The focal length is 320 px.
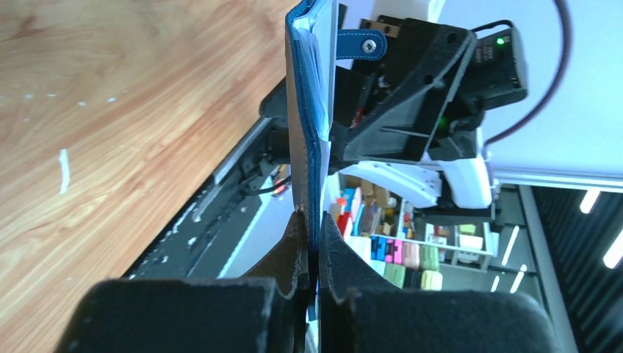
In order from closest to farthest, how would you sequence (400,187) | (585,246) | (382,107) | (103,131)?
(382,107)
(103,131)
(400,187)
(585,246)

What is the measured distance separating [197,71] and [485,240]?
4431 mm

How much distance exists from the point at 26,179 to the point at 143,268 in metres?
0.139

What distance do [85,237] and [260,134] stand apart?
0.291 m

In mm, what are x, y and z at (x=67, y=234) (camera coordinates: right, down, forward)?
(-196, 43, 247)

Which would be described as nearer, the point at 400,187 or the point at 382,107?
the point at 382,107

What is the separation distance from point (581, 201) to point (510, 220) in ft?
2.942

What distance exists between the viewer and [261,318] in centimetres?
3.1

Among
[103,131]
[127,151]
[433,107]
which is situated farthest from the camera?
[127,151]

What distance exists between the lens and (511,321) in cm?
3.2

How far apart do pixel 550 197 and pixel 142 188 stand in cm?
485.2

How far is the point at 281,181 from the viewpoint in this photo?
0.577 m

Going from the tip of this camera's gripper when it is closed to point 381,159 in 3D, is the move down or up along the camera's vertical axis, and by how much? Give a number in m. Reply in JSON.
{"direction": "up", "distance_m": 0.032}

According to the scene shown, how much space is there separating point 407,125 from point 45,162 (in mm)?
267

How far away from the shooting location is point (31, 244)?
0.224 meters

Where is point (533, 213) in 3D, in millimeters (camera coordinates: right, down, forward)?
(2894, 454, 4208)

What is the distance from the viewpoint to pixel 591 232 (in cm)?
330.9

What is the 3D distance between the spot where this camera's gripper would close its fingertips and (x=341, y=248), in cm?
5.2

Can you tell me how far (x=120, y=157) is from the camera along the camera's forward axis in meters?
0.285

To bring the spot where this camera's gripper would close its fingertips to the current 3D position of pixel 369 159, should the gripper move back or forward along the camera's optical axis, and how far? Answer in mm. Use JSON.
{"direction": "forward", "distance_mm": 78}

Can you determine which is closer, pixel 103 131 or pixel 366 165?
pixel 103 131

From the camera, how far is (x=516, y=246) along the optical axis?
4109 millimetres

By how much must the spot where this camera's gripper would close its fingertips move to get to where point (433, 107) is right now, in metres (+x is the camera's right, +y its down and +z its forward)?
(0.088, -0.072, 0.087)

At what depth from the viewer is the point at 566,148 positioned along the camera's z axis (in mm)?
695

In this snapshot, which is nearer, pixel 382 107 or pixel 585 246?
pixel 382 107

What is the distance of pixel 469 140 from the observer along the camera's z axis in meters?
0.364

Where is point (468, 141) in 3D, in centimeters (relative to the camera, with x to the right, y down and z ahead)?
(17.4, -4.4, 36.5)
